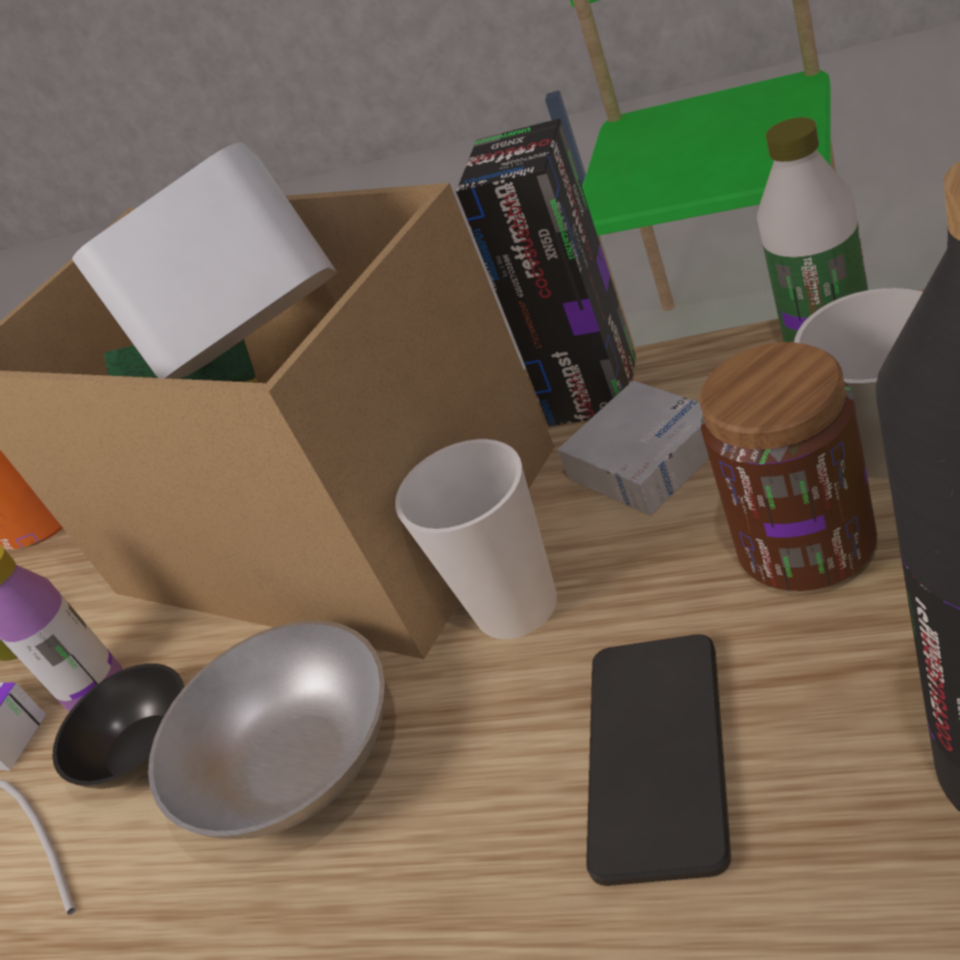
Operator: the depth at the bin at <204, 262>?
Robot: 26.1 inches
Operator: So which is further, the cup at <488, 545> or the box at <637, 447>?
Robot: the box
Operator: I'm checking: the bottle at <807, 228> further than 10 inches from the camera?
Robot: yes
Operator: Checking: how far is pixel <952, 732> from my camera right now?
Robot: 18.9 inches
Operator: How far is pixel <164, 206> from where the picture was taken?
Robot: 25.8 inches
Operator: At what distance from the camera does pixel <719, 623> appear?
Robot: 25.7 inches
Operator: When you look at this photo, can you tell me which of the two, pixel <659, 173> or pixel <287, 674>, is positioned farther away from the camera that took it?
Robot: pixel <659, 173>
